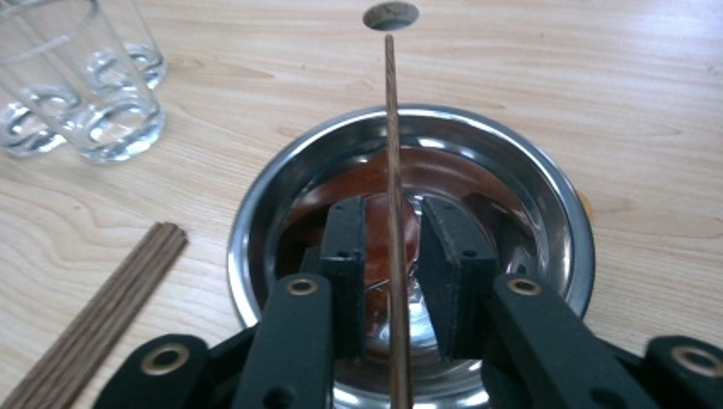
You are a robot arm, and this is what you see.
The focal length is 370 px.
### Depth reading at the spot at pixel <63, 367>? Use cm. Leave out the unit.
17.4

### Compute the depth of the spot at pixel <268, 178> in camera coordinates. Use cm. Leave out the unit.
16.5

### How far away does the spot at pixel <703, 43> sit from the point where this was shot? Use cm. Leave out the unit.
25.3

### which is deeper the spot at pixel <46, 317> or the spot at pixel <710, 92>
spot at pixel <710, 92>

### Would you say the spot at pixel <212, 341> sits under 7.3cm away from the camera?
No.

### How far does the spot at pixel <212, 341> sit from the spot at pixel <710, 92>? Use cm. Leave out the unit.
32.0

